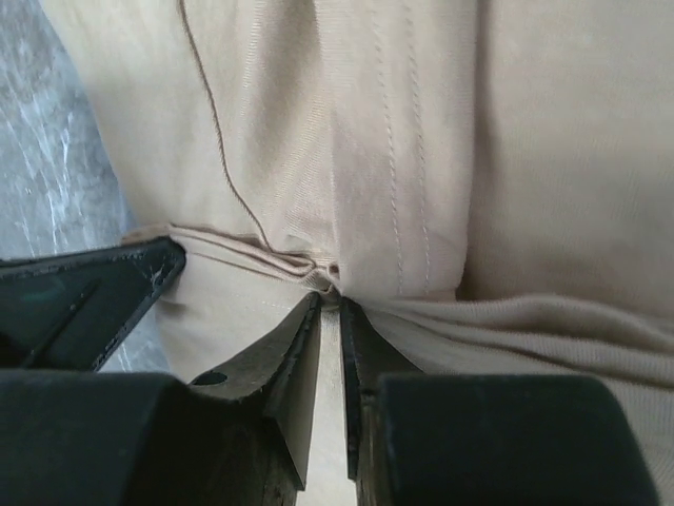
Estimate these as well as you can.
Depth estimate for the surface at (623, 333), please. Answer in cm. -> 9.6 centimeters
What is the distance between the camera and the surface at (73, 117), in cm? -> 21.8 centimeters
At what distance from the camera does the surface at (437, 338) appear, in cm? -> 12.0 centimeters
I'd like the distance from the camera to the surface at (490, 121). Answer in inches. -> 3.8 inches
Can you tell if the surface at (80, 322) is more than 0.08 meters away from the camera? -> yes
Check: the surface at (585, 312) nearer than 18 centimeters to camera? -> yes
